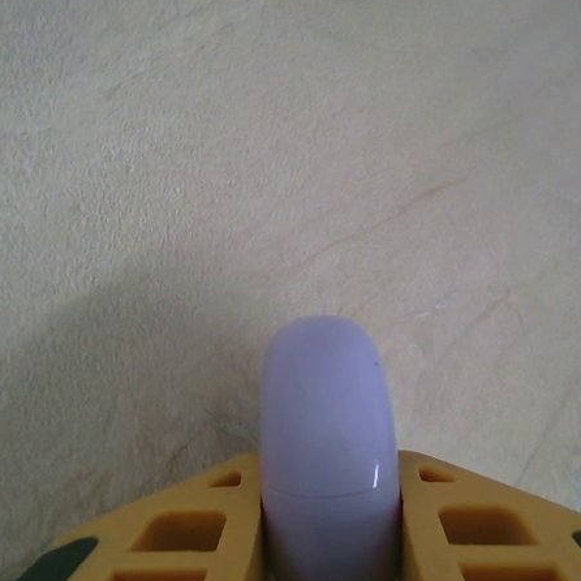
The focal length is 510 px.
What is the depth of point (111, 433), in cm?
10.3
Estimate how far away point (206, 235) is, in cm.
12.3
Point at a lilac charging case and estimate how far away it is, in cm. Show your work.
Pixel: (328, 444)
Edges: (262, 461), (396, 459)
Apparent span = sqrt((396 - 262)**2 + (461 - 459)**2) = 134 px
Physical span ~ 1.8 cm
Distance from the camera = focal length * physical span / apparent span = 510 * 1.8 / 134 = 6.9 cm
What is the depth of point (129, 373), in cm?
10.7
